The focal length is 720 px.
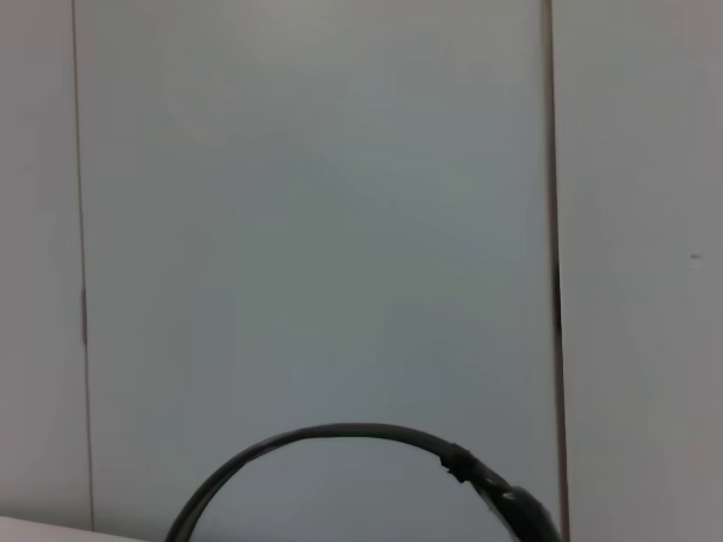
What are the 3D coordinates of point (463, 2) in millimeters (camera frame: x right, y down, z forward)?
(64, -167, 452)

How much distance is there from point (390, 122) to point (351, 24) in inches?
2.87

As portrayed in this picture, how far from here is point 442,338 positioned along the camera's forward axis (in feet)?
1.52

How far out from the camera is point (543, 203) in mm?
433

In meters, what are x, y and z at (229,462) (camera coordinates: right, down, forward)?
(-0.098, 0.143, 0.542)

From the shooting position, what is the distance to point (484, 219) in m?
0.45

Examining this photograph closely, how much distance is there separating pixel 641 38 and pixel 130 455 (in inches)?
18.71

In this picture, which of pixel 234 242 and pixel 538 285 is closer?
pixel 538 285

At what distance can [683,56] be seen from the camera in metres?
0.40

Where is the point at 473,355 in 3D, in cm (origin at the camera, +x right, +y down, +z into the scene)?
(7.1, 5.3, 45.6)

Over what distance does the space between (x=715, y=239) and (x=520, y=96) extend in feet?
0.45

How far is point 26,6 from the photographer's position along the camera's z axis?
2.032 feet

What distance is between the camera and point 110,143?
0.58 metres

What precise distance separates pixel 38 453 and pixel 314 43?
0.41 metres

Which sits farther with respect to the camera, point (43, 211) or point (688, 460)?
point (43, 211)

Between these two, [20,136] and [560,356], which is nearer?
[560,356]

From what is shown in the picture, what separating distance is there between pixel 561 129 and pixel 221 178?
0.25 m

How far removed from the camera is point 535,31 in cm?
43.3

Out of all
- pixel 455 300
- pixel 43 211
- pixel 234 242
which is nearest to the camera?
pixel 455 300

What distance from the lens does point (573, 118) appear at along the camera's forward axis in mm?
424

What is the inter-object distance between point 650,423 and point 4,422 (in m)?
0.53

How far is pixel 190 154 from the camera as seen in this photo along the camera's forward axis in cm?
55.1

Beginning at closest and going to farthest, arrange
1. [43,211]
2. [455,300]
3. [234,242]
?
[455,300]
[234,242]
[43,211]
